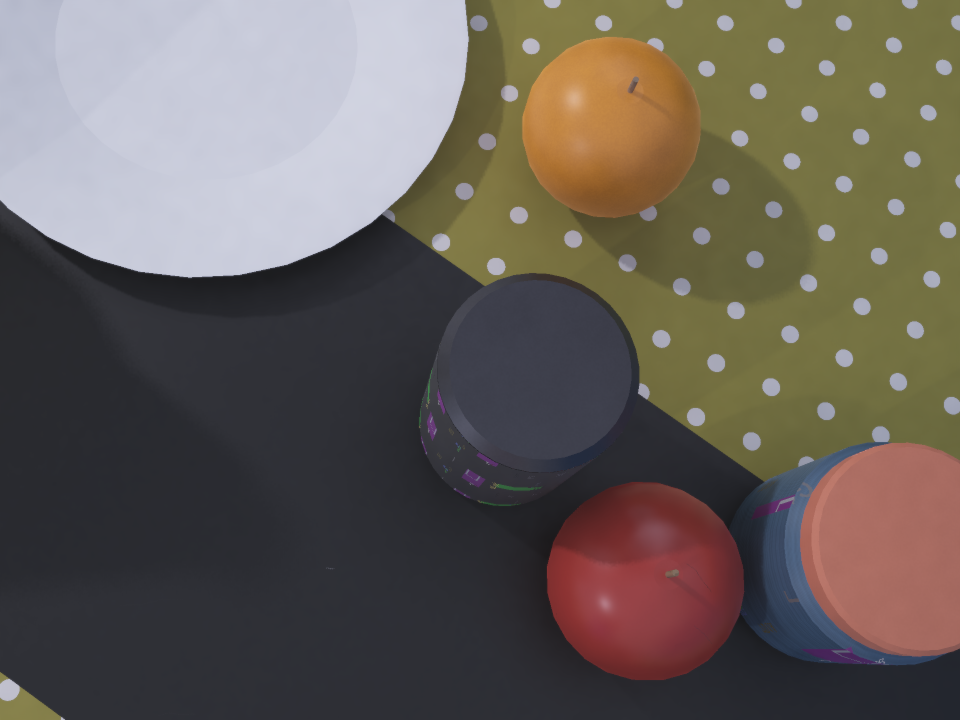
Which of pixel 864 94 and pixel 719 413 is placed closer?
pixel 719 413

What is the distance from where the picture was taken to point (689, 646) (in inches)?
17.46

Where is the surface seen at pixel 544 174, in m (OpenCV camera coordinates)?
(0.028, -0.082, 0.510)

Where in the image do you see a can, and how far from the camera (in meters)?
(527, 388), 0.413 meters

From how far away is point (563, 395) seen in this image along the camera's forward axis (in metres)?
0.41

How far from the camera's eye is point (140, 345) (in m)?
0.51

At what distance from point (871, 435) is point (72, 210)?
0.38m

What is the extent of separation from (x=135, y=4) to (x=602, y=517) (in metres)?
0.32

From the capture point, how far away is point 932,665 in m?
0.52

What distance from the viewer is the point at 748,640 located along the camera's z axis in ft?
1.68

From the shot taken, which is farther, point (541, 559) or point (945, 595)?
point (541, 559)

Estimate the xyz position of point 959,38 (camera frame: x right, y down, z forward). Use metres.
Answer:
(0.247, -0.165, 0.597)

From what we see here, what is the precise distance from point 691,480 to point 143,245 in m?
0.26

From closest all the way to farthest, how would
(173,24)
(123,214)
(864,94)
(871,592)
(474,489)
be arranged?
(871,592), (474,489), (123,214), (173,24), (864,94)

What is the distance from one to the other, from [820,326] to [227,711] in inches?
12.54

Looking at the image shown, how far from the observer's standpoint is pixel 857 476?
0.43m

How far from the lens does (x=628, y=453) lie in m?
0.53

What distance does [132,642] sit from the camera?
1.580ft
